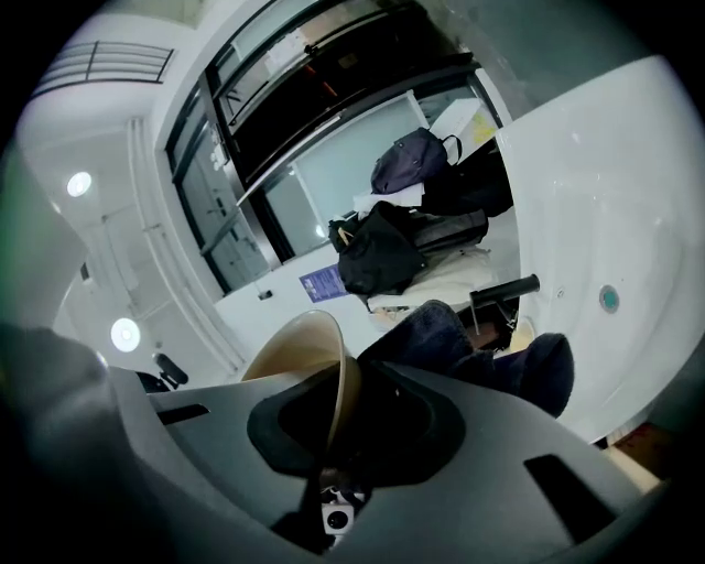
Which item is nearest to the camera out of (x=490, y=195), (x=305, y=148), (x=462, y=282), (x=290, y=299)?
(x=490, y=195)

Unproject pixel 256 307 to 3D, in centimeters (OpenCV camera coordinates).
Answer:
(-139.2, 35.6, 199.6)

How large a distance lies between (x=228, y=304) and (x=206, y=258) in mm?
1211

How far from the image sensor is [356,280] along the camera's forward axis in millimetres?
953

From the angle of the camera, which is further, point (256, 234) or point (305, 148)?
point (256, 234)

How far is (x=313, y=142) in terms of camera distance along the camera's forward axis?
1220 millimetres

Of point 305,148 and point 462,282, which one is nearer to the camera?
point 462,282

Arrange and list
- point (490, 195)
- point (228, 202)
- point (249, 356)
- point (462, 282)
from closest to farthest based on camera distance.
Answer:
point (490, 195), point (462, 282), point (228, 202), point (249, 356)

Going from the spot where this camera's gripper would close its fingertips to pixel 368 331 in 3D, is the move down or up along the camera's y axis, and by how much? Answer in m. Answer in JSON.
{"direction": "down", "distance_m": 0.428}

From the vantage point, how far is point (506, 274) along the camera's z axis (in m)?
1.01

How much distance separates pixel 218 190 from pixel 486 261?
127.77 inches

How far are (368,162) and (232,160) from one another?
1.65m

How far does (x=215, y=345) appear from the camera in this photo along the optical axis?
243.4cm

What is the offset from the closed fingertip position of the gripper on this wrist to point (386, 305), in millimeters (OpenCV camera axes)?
(158, 91, 859)

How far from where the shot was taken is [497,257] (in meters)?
0.98

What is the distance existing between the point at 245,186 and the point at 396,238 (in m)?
1.94

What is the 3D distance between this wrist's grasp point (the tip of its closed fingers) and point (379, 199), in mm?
792

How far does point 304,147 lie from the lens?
1230mm

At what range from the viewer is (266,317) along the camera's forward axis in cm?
202.1

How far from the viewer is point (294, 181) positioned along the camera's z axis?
60.47 inches

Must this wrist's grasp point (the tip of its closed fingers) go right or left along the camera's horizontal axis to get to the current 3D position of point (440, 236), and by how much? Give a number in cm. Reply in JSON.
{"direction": "right", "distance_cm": 38.2}

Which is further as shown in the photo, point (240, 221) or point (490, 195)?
point (240, 221)

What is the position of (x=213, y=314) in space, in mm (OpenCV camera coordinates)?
(-2781, 629, 2510)

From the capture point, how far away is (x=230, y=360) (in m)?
2.60

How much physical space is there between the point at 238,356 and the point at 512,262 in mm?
4321

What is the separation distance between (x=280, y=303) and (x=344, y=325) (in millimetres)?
794

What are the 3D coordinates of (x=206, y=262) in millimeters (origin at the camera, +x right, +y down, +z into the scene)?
(-2967, -358, 2526)
